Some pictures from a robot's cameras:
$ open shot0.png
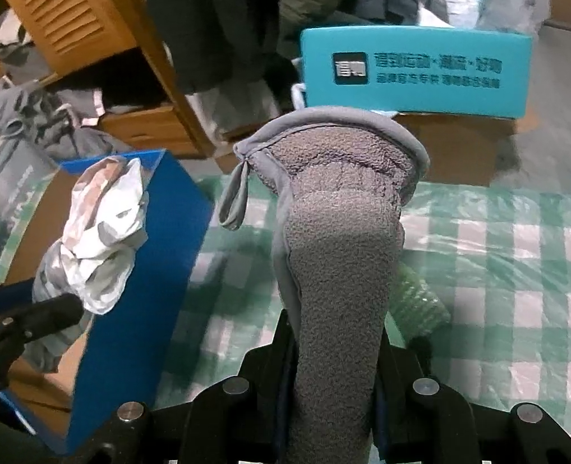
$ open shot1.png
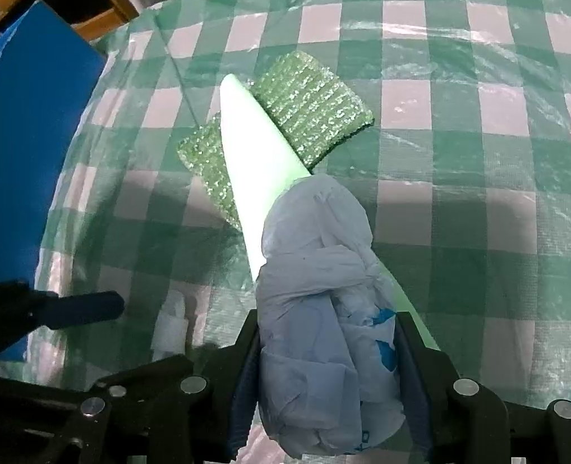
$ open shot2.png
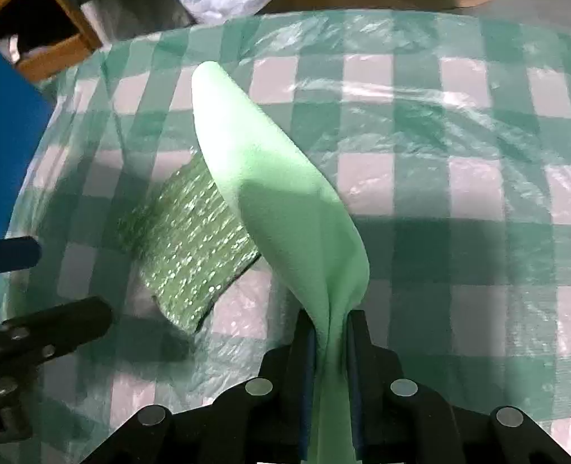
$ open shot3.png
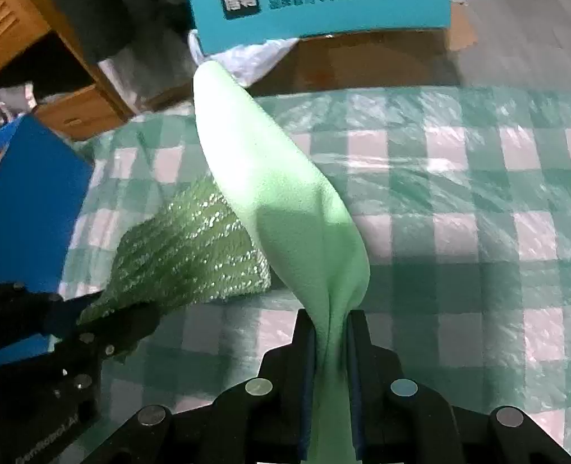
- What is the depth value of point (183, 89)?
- 0.777 meters
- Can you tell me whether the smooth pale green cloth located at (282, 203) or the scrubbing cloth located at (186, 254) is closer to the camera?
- The smooth pale green cloth
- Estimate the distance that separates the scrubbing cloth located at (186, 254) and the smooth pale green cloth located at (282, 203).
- 0.077 meters
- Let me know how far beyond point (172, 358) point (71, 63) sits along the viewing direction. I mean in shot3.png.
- 0.649 meters
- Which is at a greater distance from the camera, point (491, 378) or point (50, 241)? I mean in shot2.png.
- Point (50, 241)
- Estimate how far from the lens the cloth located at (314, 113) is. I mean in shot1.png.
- 0.191 meters
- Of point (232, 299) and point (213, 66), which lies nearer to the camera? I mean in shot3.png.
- Point (213, 66)
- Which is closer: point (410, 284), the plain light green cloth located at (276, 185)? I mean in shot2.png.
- The plain light green cloth located at (276, 185)
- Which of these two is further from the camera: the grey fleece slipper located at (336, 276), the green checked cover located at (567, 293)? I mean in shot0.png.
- The green checked cover
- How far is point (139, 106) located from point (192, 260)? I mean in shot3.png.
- 0.741 meters
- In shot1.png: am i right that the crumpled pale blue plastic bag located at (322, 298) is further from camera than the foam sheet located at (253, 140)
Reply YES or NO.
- NO
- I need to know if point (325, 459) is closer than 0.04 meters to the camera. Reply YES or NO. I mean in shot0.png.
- NO
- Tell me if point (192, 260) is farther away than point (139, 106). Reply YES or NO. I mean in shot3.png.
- NO
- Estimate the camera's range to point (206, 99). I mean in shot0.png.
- 0.765 meters
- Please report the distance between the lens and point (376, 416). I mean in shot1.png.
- 0.085 meters
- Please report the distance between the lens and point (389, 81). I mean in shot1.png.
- 0.191 meters
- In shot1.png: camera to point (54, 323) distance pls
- 0.161 meters
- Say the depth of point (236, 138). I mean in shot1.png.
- 0.178 meters
